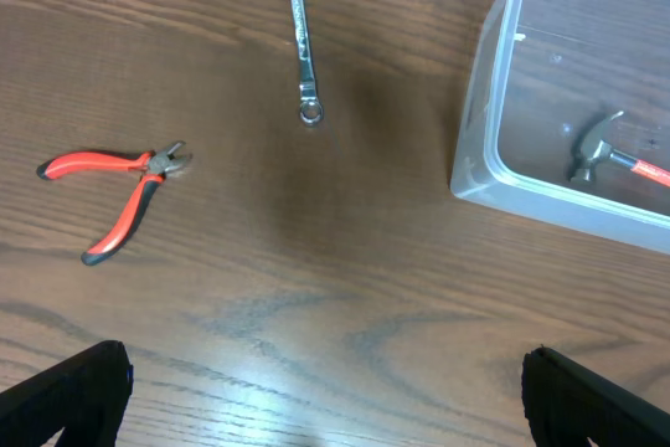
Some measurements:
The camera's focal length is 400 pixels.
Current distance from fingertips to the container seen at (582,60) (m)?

That's about 0.367 metres.

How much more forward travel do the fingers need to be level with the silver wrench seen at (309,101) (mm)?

Roughly 257 millimetres ahead of the tips.

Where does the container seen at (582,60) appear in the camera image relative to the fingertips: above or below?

The container seen at (582,60) appears above the fingertips in the camera image.

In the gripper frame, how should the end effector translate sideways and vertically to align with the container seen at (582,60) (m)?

It's 0.215 metres right and 0.048 metres up.

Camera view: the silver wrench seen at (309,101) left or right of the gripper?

Left, no doubt.

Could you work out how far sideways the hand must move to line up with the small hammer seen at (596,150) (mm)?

From here, 211 millimetres right.

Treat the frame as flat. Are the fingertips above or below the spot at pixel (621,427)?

The fingertips appear above the spot at pixel (621,427) in the frame.

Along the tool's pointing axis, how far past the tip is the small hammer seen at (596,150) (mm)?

236 millimetres along the approach axis.

